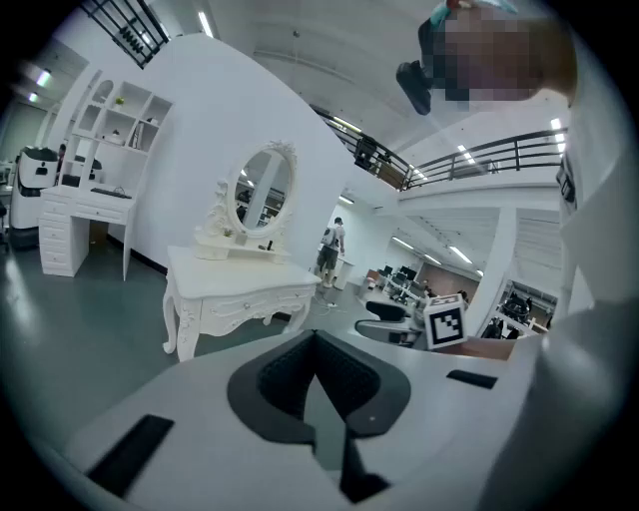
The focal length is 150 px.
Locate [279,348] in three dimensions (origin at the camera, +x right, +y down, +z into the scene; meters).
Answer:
(-0.021, 0.052, 0.075)

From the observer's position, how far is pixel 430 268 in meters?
4.659

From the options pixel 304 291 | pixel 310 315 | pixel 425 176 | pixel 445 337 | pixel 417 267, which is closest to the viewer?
pixel 445 337

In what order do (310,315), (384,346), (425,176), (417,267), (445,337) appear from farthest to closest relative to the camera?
1. (417,267)
2. (425,176)
3. (310,315)
4. (445,337)
5. (384,346)

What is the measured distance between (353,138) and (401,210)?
80.53 inches

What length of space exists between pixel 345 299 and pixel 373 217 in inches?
103.56

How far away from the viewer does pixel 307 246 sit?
1.566m

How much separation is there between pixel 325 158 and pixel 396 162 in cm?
302.4

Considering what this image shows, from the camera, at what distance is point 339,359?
2.96 inches

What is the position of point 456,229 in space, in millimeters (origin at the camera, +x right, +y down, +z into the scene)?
(3310, -647, 2810)

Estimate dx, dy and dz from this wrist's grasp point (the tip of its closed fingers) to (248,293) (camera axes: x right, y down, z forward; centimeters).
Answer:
(-32.0, 11.6, 51.9)

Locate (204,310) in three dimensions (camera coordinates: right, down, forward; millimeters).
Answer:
(-422, 204, 464)

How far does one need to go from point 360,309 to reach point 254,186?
3122mm

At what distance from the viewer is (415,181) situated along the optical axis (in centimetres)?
303.4

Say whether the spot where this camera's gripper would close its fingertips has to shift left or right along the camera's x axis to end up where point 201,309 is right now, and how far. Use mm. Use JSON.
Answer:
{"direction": "left", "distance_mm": 434}

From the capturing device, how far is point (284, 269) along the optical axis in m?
1.067

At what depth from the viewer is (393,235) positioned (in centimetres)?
446.9

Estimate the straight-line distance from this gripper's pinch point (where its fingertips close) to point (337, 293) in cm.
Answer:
358.6

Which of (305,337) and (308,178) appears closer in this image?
(305,337)

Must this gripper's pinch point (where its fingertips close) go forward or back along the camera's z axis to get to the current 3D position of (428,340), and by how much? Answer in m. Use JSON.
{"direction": "forward", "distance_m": 0.079}

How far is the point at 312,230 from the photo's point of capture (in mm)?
1536

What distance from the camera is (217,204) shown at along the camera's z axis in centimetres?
69.5

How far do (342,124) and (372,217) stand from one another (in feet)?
8.837

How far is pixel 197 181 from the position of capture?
78.2cm

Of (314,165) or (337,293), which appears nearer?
(314,165)

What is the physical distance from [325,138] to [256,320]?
205.6 centimetres

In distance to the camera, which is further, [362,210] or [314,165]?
[362,210]
